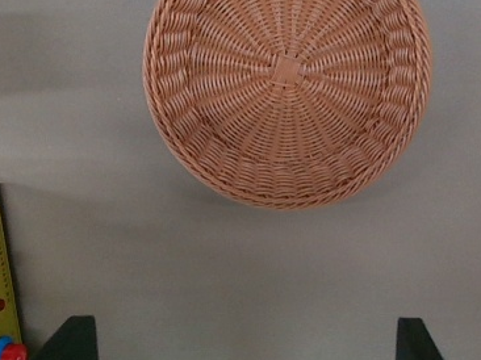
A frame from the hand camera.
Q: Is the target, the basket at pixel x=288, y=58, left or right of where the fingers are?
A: Right.
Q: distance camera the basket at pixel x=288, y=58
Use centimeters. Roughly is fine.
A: 55 centimetres.
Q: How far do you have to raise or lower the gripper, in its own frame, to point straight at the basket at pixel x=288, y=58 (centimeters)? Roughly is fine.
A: Up: 10 centimetres.
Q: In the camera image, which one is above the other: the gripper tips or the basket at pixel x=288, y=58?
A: The basket at pixel x=288, y=58.
